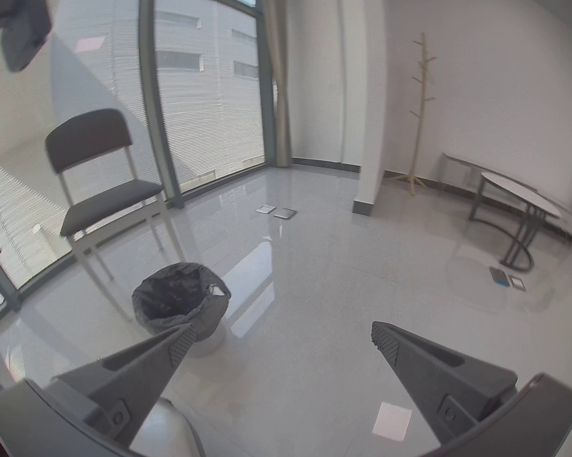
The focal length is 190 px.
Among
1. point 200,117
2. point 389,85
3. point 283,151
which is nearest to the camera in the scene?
point 389,85

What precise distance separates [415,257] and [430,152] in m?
1.602

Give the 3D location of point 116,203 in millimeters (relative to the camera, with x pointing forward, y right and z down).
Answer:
(455, -529, -81)

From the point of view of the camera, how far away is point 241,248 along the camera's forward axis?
38.72 inches

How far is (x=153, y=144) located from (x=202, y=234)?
2.891 feet

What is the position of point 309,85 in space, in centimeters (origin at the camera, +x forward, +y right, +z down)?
(204.5, 30.4, -183.2)

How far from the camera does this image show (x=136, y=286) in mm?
721

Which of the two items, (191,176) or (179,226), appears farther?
(191,176)

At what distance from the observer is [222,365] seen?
18.66 inches

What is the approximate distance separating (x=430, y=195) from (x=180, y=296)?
225.3cm

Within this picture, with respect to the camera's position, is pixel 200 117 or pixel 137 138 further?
pixel 200 117

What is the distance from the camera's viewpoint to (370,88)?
89.5 cm

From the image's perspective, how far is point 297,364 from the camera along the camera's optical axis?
0.486 metres

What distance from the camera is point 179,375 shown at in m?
0.426

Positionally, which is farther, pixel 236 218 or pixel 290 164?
pixel 290 164

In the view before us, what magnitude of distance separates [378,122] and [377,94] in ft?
0.549

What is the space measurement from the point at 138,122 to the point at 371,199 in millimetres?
1824

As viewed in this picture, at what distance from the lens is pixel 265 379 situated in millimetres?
443

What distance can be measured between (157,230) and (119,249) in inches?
11.67

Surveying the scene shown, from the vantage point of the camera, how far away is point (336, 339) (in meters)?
0.550

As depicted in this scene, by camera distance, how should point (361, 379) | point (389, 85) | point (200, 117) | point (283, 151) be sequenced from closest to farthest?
point (361, 379)
point (389, 85)
point (200, 117)
point (283, 151)

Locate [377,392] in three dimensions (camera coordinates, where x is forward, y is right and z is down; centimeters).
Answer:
(38.7, 26.4, 46.4)

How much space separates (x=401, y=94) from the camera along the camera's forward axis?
158.9 centimetres
